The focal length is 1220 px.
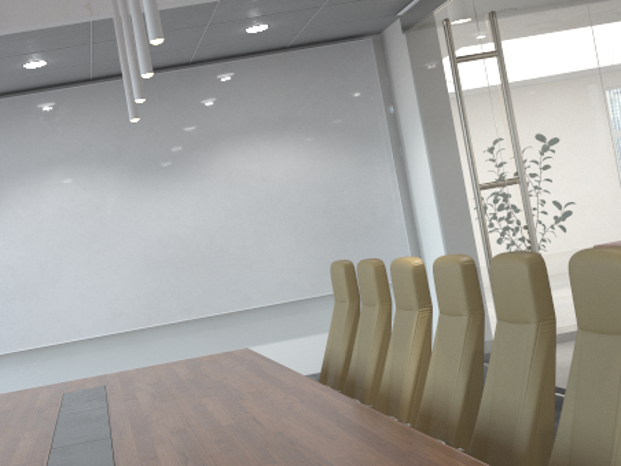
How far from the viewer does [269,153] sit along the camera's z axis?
12201mm

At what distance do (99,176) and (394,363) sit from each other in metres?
6.25

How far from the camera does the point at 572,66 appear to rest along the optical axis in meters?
8.11

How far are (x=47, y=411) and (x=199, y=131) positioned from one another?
585 centimetres

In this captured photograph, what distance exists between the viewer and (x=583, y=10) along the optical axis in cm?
781

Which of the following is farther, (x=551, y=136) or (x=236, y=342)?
(x=236, y=342)

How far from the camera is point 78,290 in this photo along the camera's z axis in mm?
11825

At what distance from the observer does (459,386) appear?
17.1ft

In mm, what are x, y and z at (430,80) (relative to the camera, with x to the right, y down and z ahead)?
(1075, -1375, 11137)

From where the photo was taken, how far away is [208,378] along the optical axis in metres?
6.91

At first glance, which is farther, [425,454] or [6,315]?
[6,315]

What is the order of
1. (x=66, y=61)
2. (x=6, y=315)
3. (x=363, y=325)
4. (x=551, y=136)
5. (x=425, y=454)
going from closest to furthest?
1. (x=425, y=454)
2. (x=363, y=325)
3. (x=551, y=136)
4. (x=66, y=61)
5. (x=6, y=315)

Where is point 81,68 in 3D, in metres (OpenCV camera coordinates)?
(-2.13, -1.54, 11.24)

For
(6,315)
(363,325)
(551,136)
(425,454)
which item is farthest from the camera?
(6,315)

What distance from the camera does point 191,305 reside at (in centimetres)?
1201

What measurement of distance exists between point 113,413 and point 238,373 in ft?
3.53

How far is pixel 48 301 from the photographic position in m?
11.8

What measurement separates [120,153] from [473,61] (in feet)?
12.5

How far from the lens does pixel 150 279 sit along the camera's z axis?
470 inches

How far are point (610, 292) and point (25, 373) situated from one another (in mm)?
9041

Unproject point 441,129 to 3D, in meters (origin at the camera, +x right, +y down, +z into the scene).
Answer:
(1.17, -0.92, 11.07)

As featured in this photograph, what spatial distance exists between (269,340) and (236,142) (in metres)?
2.03
